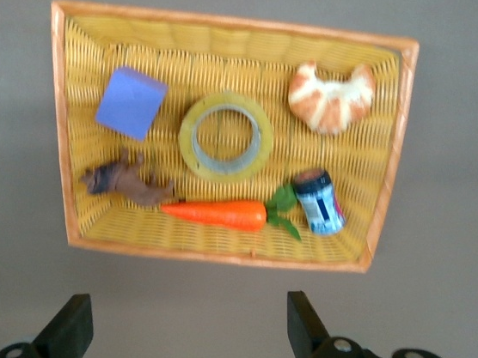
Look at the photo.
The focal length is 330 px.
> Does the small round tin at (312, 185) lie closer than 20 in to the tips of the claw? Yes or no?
Yes
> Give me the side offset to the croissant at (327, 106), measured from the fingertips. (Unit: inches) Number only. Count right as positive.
5.8
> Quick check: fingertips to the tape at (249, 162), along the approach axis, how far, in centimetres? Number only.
25.0
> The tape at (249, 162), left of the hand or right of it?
right
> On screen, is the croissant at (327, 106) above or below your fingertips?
Above
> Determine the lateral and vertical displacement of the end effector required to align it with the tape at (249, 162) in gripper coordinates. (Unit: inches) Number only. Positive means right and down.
[2.3, -1.9]
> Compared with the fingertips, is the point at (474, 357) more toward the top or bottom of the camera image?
Bottom
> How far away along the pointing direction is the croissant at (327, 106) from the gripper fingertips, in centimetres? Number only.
23.6
